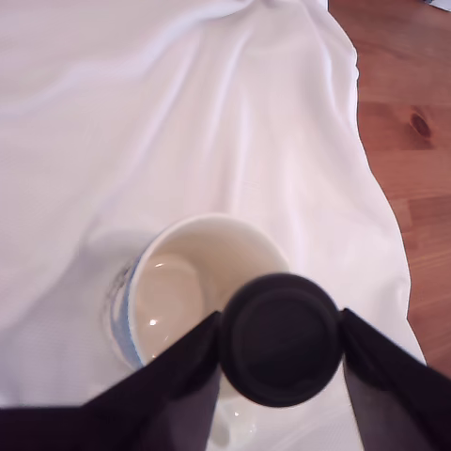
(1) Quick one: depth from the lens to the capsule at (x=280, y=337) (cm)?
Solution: 10.7 cm.
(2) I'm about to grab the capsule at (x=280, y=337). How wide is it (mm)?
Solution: 31 mm.
